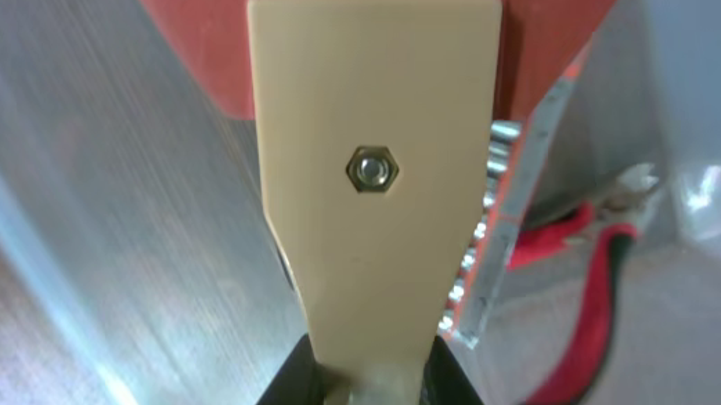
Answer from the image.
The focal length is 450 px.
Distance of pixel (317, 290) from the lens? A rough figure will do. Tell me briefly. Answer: Depth: 72 mm.
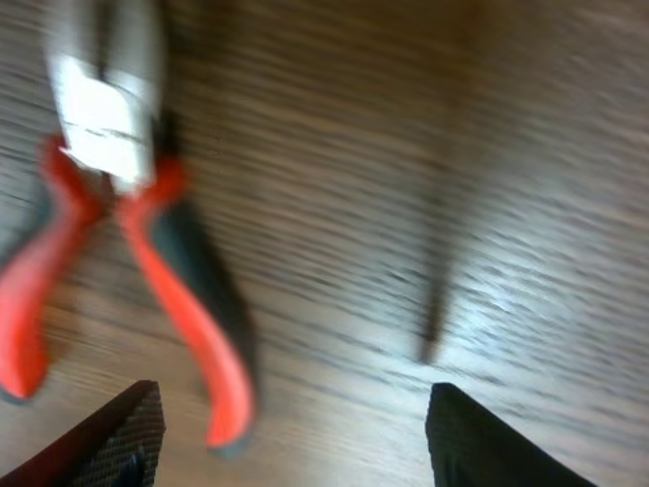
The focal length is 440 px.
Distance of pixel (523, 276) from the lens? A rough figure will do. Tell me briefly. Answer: Depth: 88 mm.
